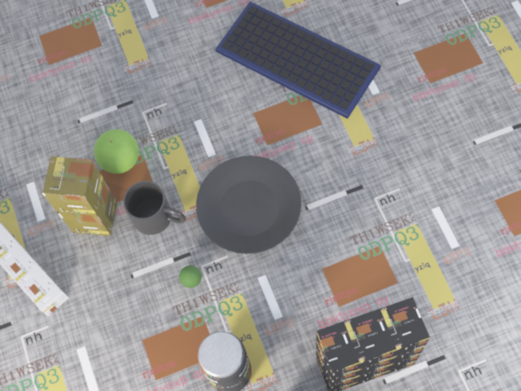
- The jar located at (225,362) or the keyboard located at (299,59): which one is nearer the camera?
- I'd say the jar.
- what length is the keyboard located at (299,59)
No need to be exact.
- It's about 1ft long.
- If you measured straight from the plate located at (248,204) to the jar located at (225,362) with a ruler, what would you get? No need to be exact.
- 1ft or so.
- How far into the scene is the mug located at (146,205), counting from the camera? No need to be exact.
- Looks like 5ft.
